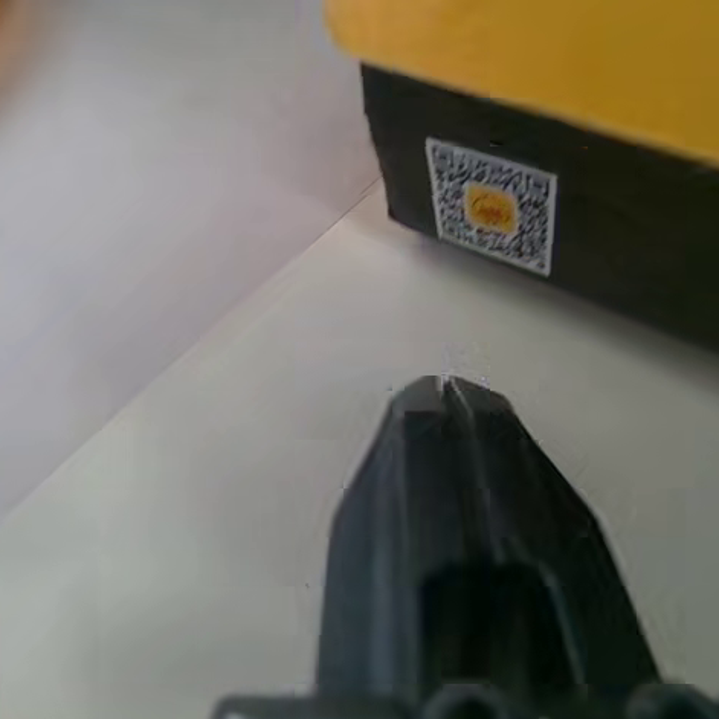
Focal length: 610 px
1. How wide is the small white square code sticker, so I know how far to open the claw in centimeters?
2.5 centimeters
2. How far does the camera sit from the small white square code sticker in centimeters?
11.2 centimeters
